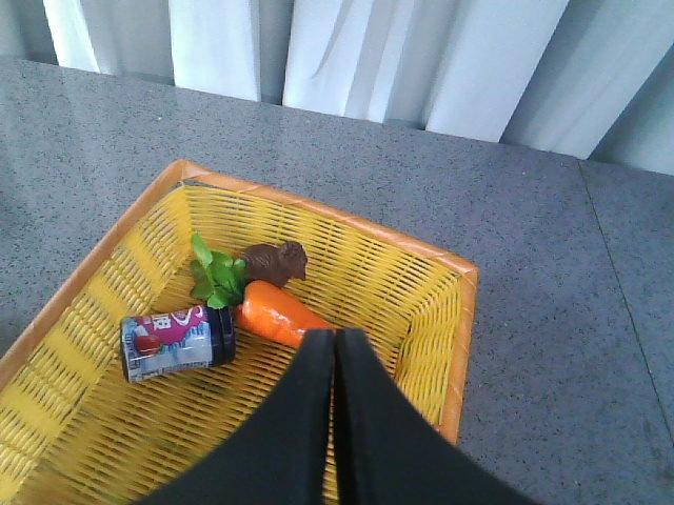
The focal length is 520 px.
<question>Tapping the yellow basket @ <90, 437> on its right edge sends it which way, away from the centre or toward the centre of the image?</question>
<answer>away from the centre</answer>
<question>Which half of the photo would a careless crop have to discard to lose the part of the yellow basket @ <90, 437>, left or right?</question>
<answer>left</answer>
